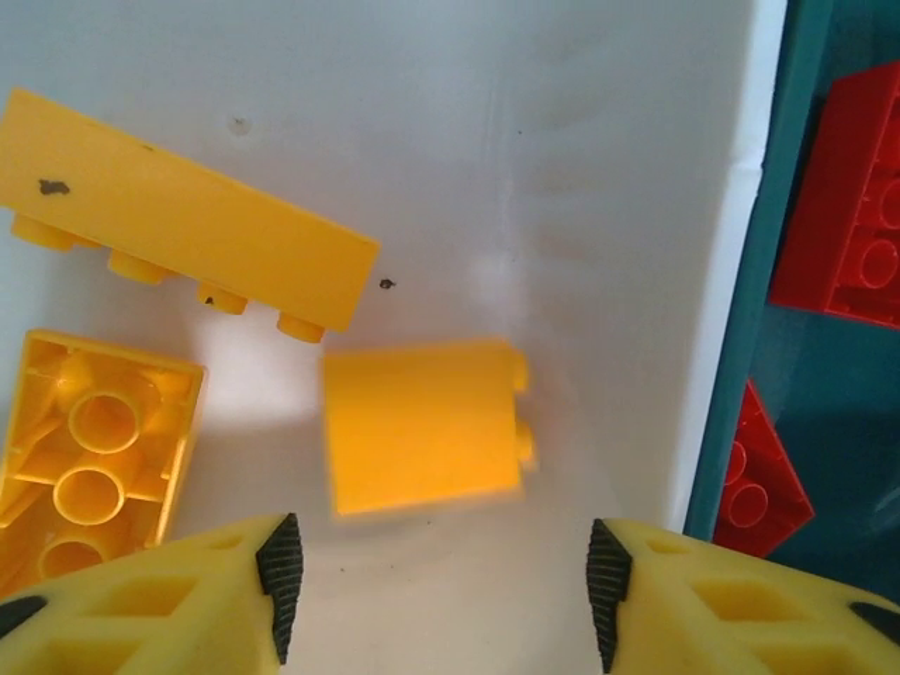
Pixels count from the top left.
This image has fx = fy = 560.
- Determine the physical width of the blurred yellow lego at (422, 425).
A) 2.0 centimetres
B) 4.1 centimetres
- B
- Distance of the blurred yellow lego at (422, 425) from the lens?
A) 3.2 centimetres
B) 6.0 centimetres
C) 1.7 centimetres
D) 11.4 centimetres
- D
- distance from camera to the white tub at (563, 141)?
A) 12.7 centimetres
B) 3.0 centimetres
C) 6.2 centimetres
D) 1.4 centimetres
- A
